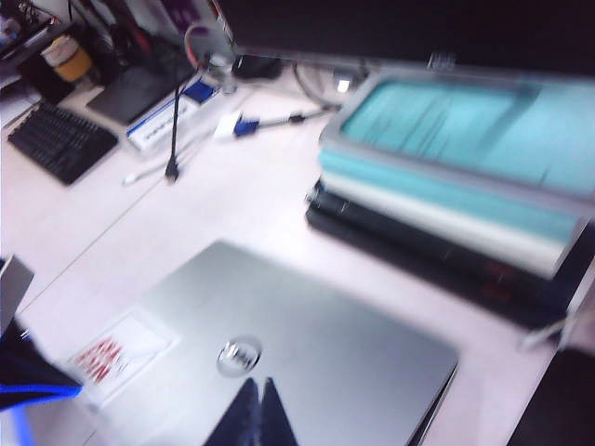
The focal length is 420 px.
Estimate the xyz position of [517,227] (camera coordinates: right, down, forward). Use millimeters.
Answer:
(174, 5, 344)

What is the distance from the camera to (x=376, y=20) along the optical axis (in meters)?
0.352

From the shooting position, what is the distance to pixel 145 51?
0.952 m

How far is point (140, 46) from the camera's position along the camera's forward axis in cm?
94.6

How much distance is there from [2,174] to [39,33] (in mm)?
419

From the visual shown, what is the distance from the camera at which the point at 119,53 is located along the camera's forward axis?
1026mm

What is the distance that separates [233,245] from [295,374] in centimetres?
19.7

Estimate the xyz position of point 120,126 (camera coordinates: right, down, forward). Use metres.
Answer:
(-0.379, -0.197, 0.883)

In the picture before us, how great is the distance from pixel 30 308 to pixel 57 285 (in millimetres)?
47

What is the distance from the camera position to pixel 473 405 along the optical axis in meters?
0.346

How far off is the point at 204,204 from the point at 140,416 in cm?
30.1

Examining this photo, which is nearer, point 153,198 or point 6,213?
point 153,198

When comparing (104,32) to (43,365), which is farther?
(104,32)

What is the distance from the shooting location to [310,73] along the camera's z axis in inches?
29.87

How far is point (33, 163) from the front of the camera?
0.865m

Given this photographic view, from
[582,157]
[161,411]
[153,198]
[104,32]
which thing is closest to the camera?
[582,157]

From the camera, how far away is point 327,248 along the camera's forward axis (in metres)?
0.497

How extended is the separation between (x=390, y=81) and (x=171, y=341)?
388 mm

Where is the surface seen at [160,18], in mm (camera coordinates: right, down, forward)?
(-310, -444, 926)

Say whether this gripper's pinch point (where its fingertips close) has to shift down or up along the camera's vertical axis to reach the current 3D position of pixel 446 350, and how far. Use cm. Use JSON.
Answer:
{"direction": "down", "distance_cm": 7.5}

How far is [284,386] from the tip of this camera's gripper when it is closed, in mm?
321

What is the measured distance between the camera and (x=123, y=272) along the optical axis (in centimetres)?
59.2

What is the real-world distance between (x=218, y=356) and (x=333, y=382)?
0.421 ft

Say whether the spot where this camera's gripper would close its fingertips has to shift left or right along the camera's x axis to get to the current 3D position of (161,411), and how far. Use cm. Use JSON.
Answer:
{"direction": "left", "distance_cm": 13.1}

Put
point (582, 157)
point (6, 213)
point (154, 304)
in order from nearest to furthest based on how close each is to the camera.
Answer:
point (582, 157) < point (154, 304) < point (6, 213)

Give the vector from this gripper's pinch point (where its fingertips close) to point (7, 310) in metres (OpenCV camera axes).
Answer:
(-0.191, 0.023, 0.192)

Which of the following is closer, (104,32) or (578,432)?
(578,432)
